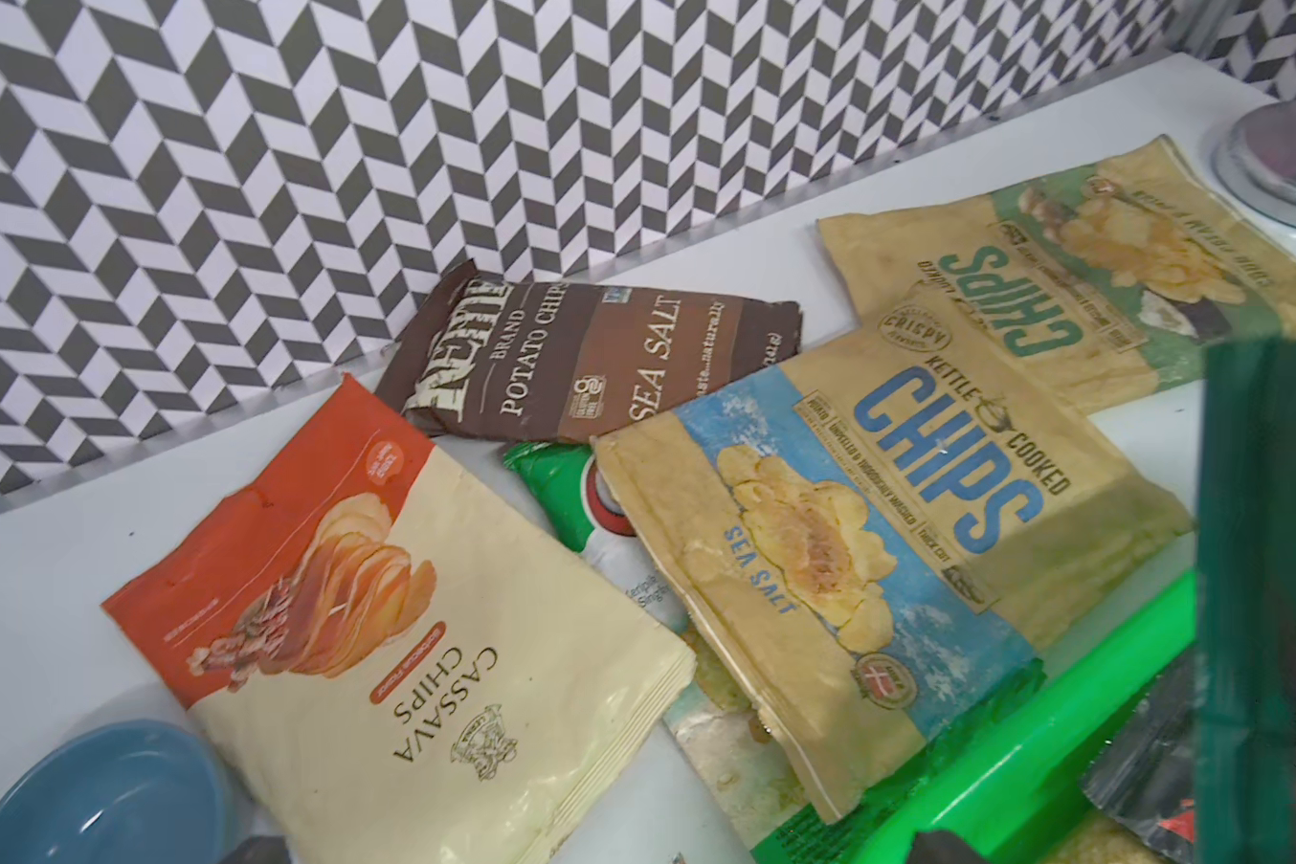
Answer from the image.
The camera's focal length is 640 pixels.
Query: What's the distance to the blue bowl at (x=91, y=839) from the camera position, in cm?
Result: 32.2 cm
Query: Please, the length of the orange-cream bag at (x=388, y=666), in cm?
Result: 26.1 cm
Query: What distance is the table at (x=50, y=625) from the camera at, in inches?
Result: 15.9 in
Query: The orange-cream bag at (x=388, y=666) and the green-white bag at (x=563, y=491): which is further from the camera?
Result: the green-white bag
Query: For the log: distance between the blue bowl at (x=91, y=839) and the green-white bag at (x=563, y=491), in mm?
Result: 292 mm
